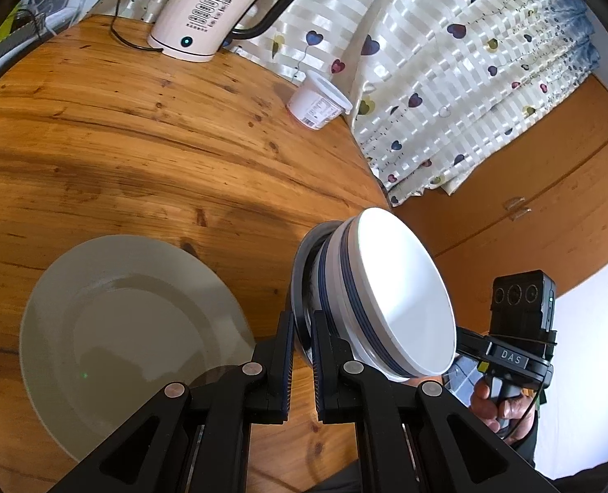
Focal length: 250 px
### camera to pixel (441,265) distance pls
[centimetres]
100.7 cm.

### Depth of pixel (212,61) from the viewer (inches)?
14.6 in.

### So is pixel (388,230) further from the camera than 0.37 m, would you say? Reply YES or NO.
NO.

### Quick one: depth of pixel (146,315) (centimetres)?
13.1 cm.

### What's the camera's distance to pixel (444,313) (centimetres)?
16.4 cm.

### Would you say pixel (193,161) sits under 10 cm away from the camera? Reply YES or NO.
NO.

